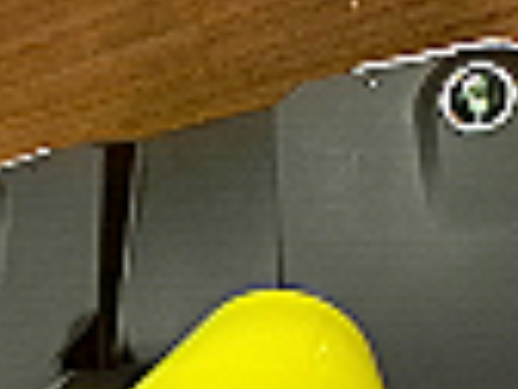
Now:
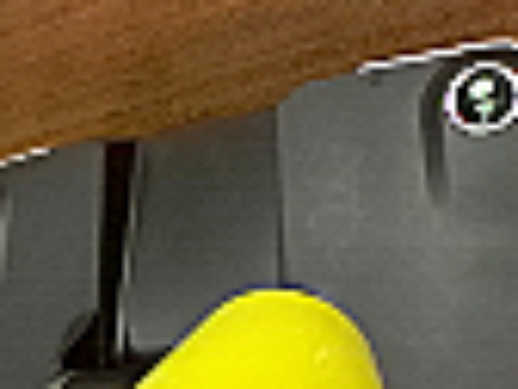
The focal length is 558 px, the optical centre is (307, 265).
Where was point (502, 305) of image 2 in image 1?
[497, 303]
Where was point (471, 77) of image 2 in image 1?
[465, 77]
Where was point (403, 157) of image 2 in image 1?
[399, 157]
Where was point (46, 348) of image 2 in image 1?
[46, 349]
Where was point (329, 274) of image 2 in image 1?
[328, 274]
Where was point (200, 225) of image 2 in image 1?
[198, 226]
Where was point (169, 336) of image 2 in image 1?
[169, 336]
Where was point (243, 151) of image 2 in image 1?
[241, 152]
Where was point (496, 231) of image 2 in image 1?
[490, 230]
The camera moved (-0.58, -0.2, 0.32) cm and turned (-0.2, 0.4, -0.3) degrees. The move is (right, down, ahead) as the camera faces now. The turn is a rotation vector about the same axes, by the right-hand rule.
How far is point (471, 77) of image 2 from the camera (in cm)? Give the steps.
Same point in image 1: (465, 77)
Lens distortion: small
Corrected for the turn = (465, 77) rotated by (0.2, -0.4, 0.3) degrees = (462, 76)
Parallax in x = 462 - 471 = -9 px, too small to triangulate
Depth by eye: about 42.6 cm
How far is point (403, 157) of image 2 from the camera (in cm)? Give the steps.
Same point in image 1: (399, 157)
Lens distortion: small
Corrected for the turn = (399, 157) rotated by (0.2, -0.4, 0.3) degrees = (396, 156)
Parallax in x = 396 - 403 = -7 px, too small to triangulate
Depth by eye: about 44.8 cm
